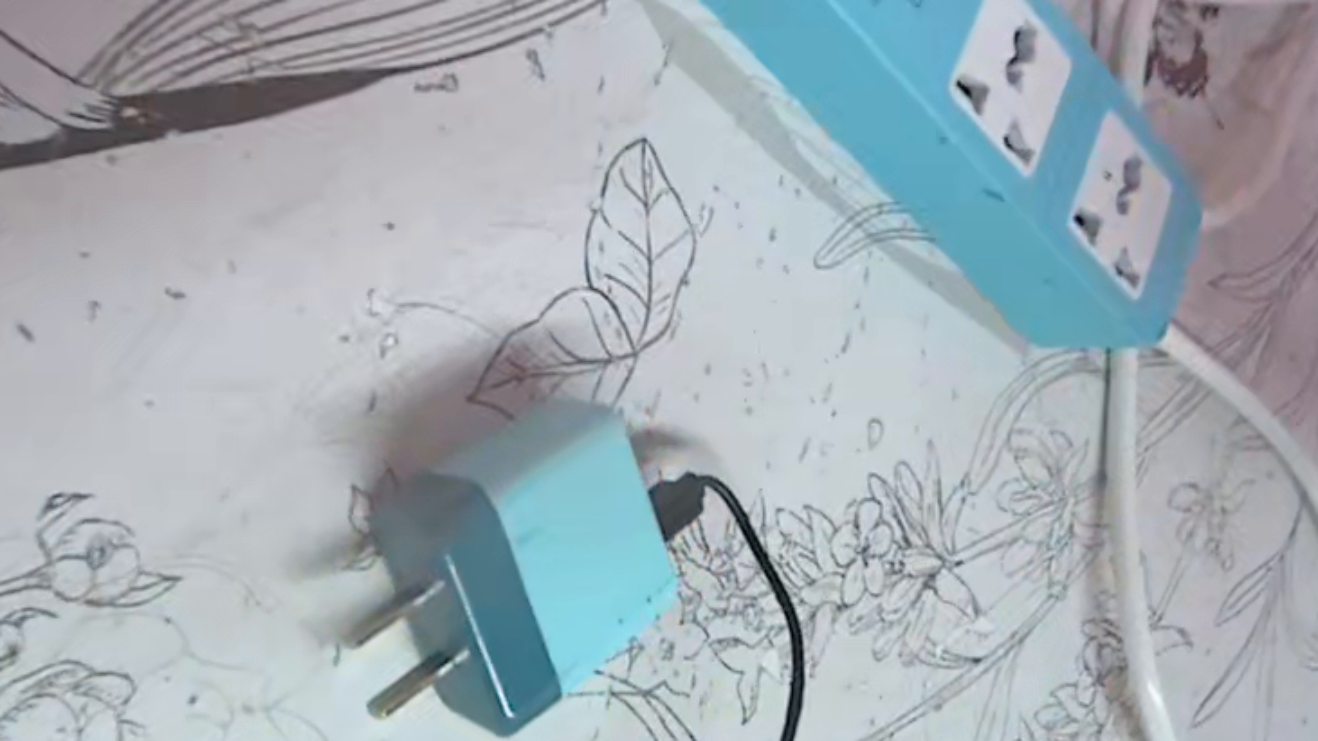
depth to the blue adapter - 21.2 cm
width (the blue adapter) - 5.0 cm
